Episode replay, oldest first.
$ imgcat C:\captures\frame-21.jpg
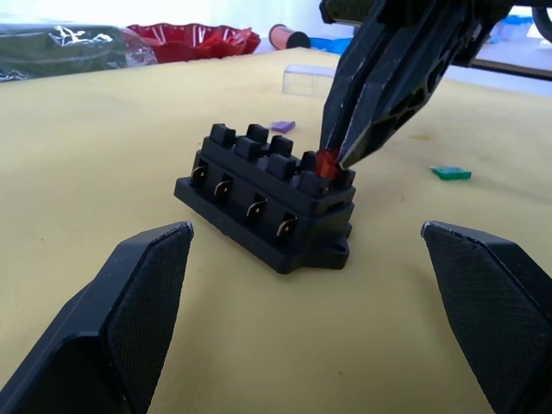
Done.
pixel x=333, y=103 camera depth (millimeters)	124
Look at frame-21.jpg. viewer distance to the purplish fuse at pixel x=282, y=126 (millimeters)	261
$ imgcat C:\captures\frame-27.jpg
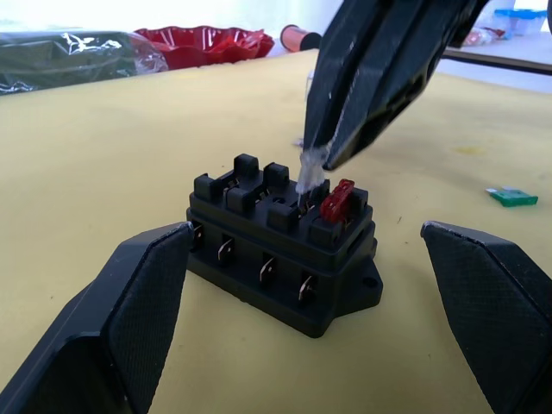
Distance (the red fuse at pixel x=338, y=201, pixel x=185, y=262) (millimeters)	52
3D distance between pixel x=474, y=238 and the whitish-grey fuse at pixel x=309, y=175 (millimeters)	53
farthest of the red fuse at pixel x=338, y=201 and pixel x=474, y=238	red fuse at pixel x=338, y=201
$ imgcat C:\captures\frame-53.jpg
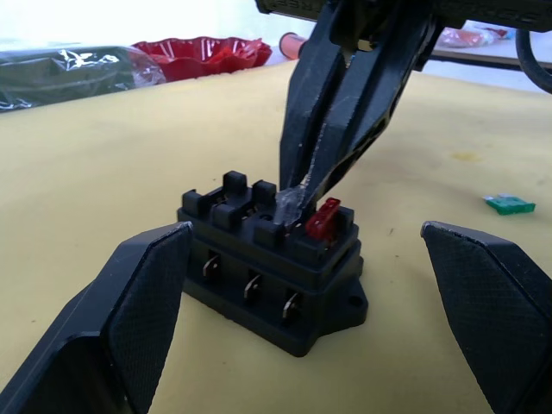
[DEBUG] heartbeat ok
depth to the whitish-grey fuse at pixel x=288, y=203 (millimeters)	118
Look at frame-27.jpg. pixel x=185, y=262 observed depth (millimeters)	102
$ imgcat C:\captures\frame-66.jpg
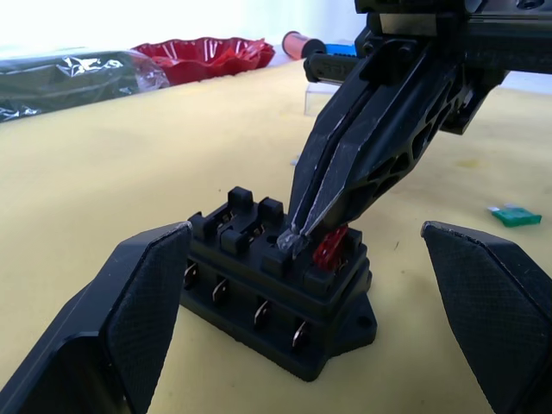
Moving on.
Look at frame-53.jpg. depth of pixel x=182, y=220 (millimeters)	129
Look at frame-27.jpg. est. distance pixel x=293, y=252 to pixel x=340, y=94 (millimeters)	52
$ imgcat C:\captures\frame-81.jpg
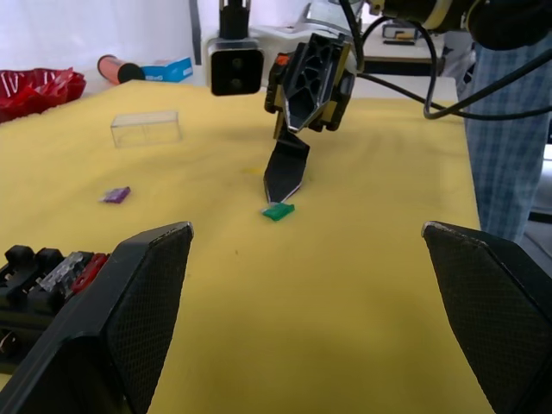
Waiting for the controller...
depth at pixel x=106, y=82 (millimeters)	649
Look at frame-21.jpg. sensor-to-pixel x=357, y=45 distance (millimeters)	123
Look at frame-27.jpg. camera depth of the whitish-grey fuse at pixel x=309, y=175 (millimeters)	115
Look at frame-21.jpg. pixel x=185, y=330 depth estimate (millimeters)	105
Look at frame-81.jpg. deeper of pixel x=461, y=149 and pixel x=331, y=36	pixel x=461, y=149
